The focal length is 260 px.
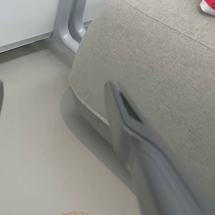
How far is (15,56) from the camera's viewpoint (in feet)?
2.333

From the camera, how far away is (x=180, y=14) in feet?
1.336

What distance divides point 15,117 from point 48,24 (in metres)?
0.296

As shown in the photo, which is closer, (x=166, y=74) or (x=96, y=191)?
(x=166, y=74)

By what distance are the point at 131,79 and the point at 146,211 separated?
1.192 feet

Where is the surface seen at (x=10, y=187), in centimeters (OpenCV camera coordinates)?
(-17.9, 15.2, 46.6)

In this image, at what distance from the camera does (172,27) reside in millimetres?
398

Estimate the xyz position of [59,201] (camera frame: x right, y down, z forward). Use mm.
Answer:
(-90, 176, 487)

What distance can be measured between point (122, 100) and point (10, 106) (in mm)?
540

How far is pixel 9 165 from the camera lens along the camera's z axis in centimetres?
49.2

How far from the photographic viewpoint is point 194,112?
396 mm

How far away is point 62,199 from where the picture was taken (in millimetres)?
492

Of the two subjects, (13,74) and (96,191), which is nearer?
(96,191)

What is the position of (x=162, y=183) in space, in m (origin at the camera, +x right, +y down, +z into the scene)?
(0.014, 0.019, 0.073)

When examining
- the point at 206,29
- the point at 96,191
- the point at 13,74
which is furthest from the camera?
the point at 13,74

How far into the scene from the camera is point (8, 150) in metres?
0.511

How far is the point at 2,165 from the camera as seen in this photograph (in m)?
0.486

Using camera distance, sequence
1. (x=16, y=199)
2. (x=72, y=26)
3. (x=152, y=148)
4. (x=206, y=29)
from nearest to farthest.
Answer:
(x=152, y=148) → (x=206, y=29) → (x=16, y=199) → (x=72, y=26)

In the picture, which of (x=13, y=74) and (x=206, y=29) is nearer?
(x=206, y=29)

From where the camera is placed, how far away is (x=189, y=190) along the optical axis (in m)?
0.071

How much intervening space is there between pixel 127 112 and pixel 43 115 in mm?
536

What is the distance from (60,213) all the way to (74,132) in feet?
0.612

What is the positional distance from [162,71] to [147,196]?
1.127 ft
